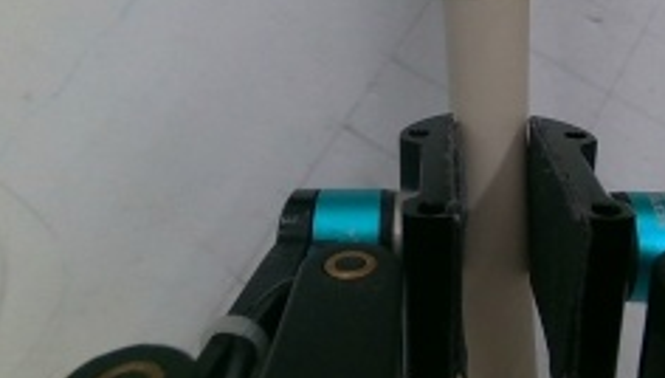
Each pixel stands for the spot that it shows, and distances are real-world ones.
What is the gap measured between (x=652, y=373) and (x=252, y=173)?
93 millimetres

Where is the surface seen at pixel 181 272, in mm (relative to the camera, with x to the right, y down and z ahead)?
(-31, 17, 137)

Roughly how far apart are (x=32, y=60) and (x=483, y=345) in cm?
12.1

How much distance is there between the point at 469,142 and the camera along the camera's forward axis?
0.302 feet

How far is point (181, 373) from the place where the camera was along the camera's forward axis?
2.45 inches

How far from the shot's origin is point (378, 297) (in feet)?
0.22

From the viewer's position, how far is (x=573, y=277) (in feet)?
0.24

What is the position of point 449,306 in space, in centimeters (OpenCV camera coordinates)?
(1.5, 1.5, 7.8)

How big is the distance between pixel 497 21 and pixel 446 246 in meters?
0.04

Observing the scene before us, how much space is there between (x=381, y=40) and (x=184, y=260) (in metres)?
0.07

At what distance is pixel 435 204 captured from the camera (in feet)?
0.26

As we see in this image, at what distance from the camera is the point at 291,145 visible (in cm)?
14.1

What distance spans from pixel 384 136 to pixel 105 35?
70 millimetres

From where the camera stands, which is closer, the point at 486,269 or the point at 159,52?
the point at 486,269

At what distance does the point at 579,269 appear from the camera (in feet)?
0.24

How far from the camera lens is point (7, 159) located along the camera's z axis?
0.15 meters

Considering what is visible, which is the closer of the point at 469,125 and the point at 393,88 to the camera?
the point at 469,125

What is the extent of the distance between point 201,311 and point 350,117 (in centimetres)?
5.2

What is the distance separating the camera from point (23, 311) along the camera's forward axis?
0.459 ft

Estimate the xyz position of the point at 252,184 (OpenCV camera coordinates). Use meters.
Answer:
(-0.017, -0.001, 0.140)

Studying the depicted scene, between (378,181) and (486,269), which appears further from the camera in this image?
(378,181)
